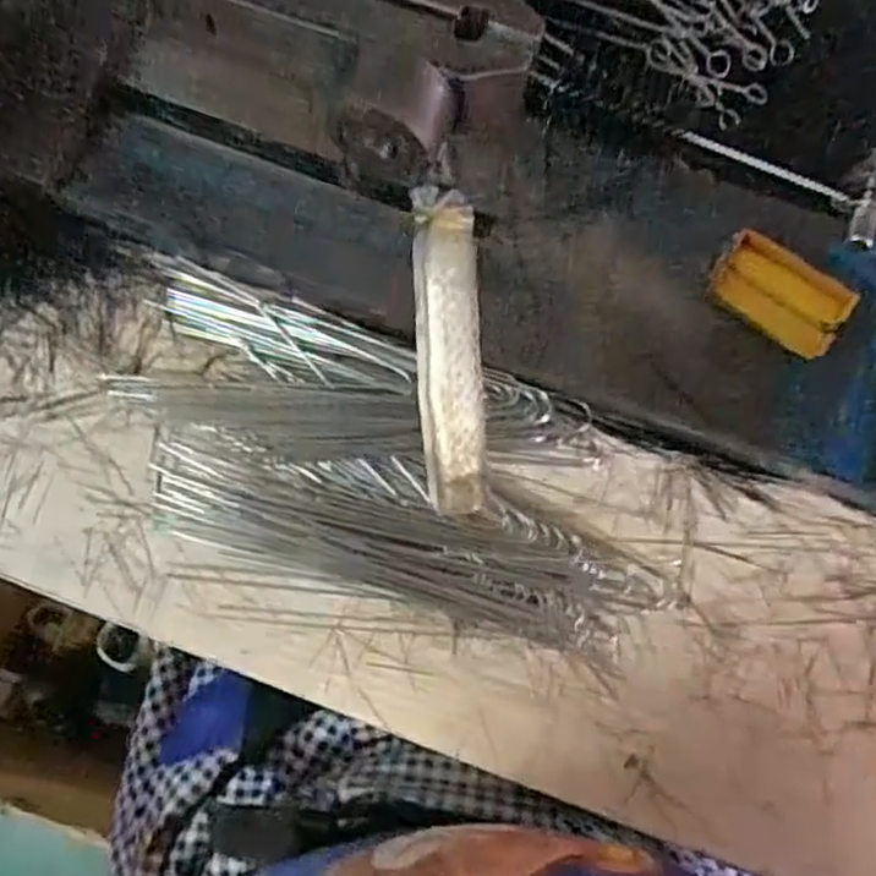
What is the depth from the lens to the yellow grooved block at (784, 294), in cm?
33.1
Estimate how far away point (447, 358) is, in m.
0.239
